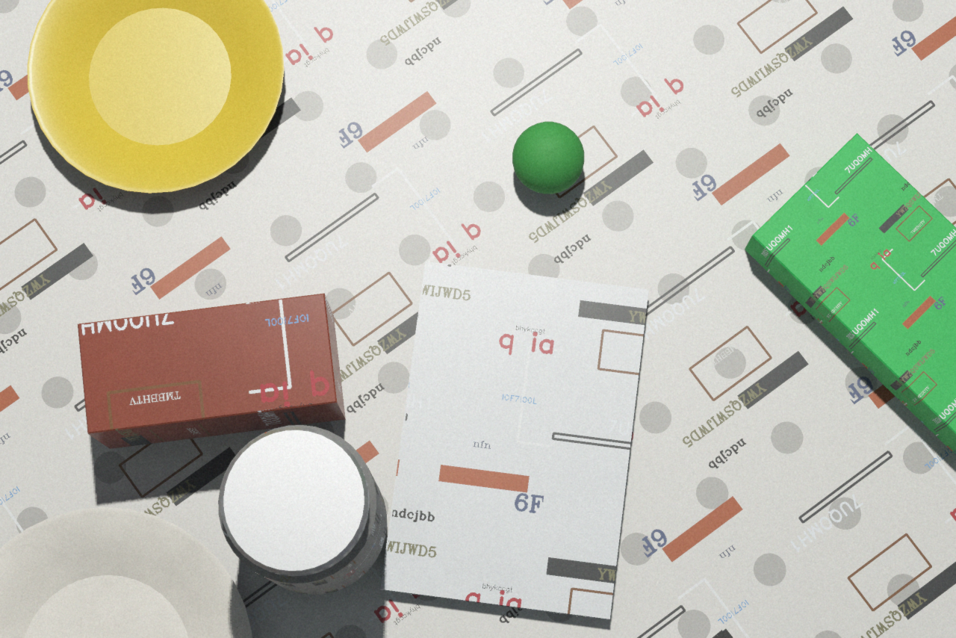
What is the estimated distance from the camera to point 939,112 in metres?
1.29

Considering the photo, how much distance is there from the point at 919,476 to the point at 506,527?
0.24m

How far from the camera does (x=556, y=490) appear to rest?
1.24m

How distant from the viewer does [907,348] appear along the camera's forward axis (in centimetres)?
122.3

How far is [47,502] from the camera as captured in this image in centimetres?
124.9

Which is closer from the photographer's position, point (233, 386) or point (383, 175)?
point (233, 386)

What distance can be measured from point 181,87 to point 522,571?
355 millimetres

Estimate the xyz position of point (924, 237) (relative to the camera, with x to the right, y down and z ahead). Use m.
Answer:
(0.257, -0.047, 1.234)

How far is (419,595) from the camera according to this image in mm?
1238

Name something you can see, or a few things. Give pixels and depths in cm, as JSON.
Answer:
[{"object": "jar", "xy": [302, 509], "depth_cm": 110.7}, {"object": "box", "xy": [210, 371], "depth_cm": 119.0}]

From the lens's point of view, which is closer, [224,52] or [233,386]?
[233,386]

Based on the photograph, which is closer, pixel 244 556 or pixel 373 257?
pixel 244 556

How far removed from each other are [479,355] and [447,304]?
0.04 meters

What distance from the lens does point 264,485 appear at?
1109mm

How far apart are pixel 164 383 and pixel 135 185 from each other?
0.454 ft

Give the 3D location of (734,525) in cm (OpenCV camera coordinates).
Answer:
(14.9, 12.0, 124.4)

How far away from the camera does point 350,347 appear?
1.26m

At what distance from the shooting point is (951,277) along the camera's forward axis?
1230 mm
